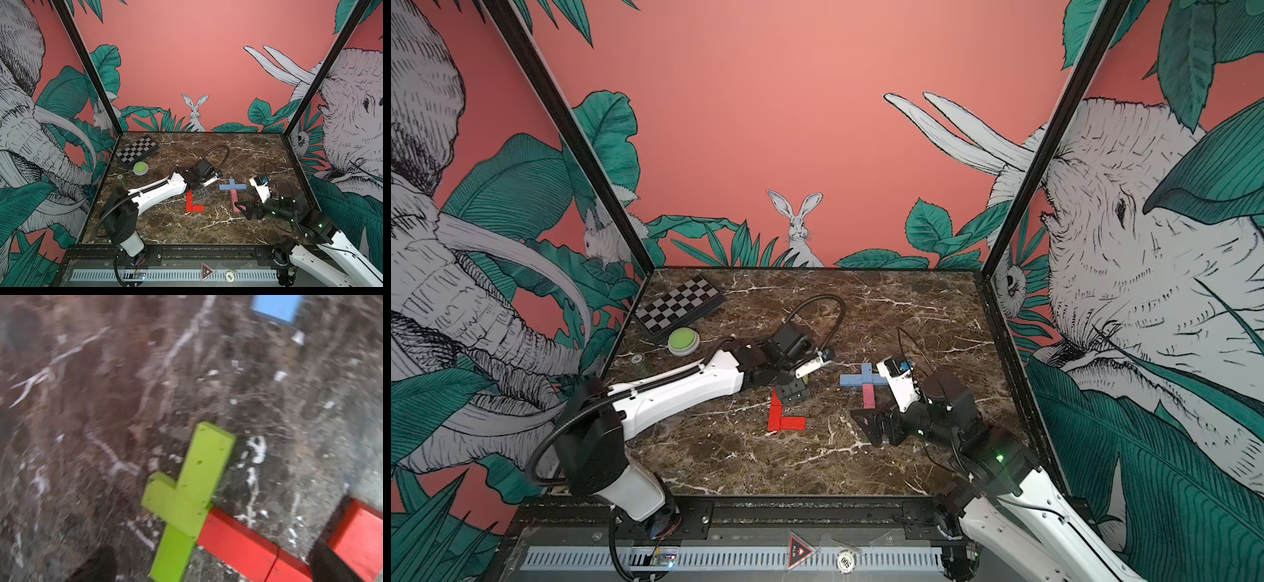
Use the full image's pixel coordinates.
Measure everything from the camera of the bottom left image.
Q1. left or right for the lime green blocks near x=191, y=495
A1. left

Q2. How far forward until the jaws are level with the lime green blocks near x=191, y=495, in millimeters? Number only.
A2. 91

